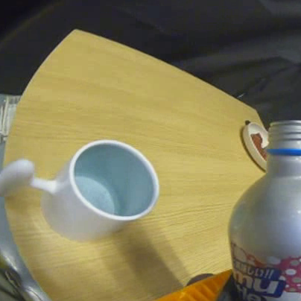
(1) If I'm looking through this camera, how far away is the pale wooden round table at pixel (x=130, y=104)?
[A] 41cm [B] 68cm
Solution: [A]
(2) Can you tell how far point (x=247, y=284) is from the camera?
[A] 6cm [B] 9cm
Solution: [B]
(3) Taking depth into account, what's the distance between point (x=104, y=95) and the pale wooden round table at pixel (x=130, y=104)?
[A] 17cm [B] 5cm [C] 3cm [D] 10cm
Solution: [B]
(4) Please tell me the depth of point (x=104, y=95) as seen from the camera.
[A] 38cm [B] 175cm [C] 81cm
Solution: [A]
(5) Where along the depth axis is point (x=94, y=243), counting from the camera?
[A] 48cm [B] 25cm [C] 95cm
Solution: [B]
